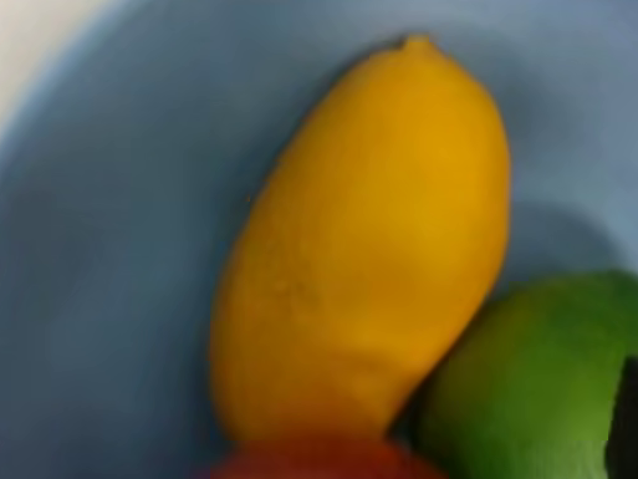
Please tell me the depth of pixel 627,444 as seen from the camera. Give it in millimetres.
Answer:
120
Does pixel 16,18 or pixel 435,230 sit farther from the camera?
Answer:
pixel 16,18
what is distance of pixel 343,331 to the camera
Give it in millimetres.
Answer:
180
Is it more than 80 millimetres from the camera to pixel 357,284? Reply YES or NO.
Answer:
YES.
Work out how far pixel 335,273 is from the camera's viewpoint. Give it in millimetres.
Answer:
178
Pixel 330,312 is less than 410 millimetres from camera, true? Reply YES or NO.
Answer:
YES.
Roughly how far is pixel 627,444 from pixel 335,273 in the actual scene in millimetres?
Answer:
77
